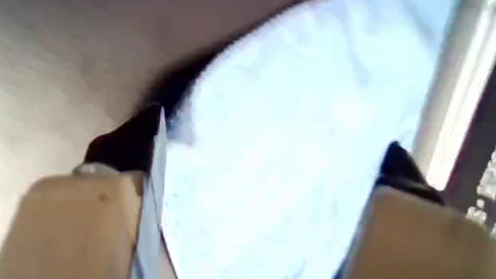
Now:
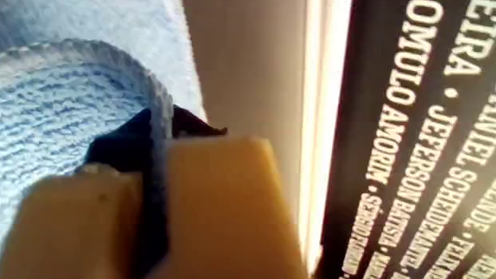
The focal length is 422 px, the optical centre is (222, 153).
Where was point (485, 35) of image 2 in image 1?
out of view
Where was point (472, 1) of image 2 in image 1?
out of view
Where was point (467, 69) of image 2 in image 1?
out of view
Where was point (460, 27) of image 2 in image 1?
out of view
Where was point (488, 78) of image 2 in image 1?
out of view
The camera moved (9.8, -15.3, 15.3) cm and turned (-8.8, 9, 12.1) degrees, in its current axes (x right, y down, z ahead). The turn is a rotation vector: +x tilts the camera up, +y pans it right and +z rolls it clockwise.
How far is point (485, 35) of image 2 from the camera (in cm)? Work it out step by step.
In image 1: out of view, so can't triangulate
Depth ≈ 33.1 cm
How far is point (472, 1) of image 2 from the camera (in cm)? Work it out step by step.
In image 1: out of view, so can't triangulate
Depth ≈ 31.4 cm
